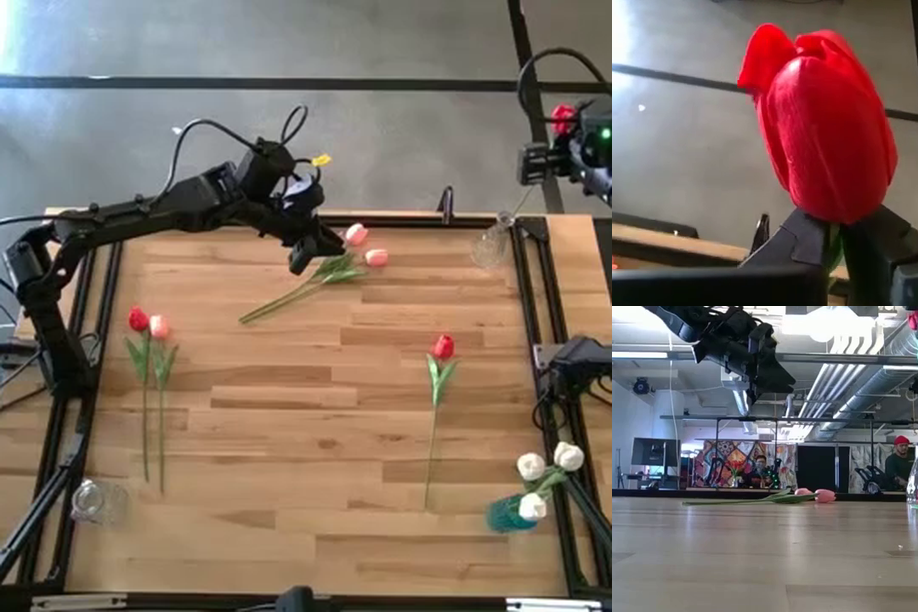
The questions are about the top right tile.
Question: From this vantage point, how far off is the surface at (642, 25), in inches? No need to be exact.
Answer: It's roughly 97 in from the lens.

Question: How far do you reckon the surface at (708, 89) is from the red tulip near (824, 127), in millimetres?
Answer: Somewhere around 2027 mm.

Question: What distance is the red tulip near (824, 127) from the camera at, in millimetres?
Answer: I'd estimate 76 mm.

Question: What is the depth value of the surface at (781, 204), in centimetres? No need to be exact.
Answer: Estimated at 155 cm.

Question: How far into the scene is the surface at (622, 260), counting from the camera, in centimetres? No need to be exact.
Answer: Approximately 51 cm.

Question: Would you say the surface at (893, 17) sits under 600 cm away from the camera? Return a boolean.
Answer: true

